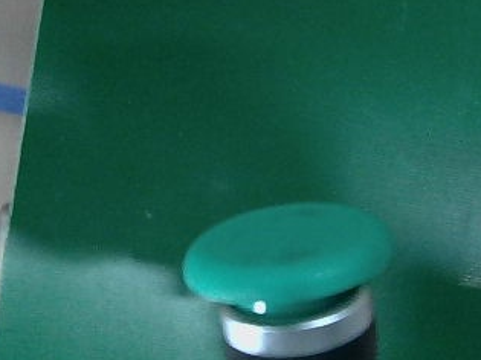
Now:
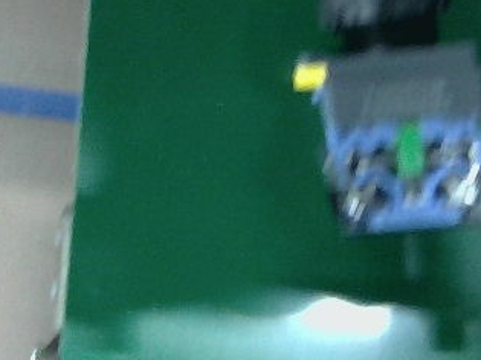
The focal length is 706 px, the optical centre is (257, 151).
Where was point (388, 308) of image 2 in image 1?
hidden
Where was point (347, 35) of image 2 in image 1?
moved
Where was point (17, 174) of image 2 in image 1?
out of view
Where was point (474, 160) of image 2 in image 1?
moved
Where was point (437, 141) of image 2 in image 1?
moved
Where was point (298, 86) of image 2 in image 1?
moved
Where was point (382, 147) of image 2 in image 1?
moved
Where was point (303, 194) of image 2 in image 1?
hidden
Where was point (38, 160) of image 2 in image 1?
out of view
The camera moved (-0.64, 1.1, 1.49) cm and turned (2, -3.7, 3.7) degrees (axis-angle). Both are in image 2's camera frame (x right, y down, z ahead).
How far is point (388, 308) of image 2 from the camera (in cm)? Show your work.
In image 1: hidden, so can't triangulate
Estimated depth ~ 17.6 cm
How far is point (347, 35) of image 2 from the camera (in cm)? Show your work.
In image 1: it moved, so can't triangulate
Estimated depth ~ 16.0 cm
